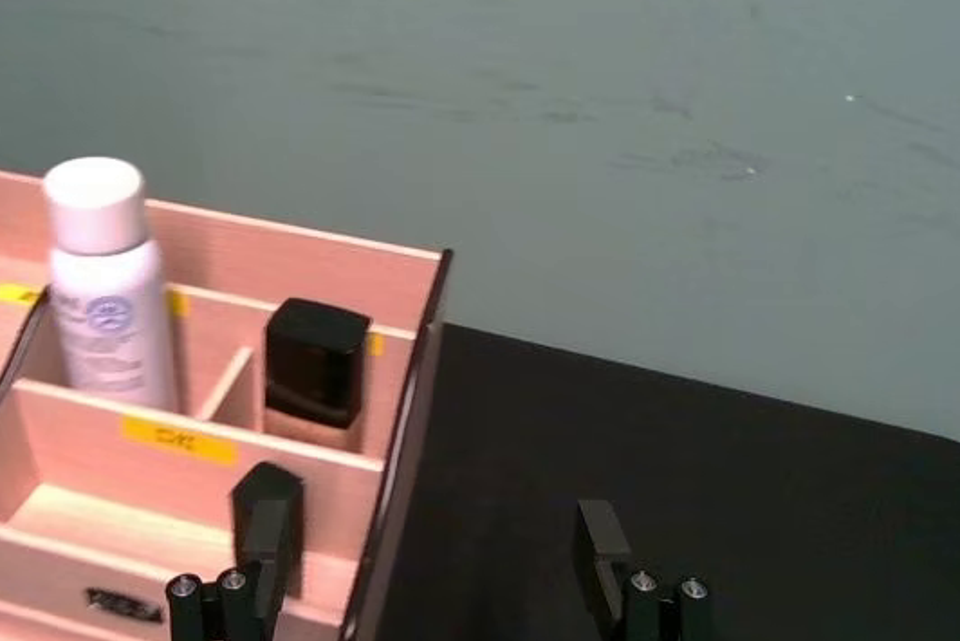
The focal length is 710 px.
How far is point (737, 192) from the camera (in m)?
0.452
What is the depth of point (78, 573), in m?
0.252
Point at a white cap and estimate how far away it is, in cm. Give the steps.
Position in the image: (96, 208)
Endpoints: (95, 157), (95, 253)
Size in the image = 253 − 157 = 96 px
Real size ≈ 3.8 cm
Distance = focal length × real size / size in the image = 710 × 3.8 / 96 = 28.1 cm
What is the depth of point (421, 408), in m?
0.345
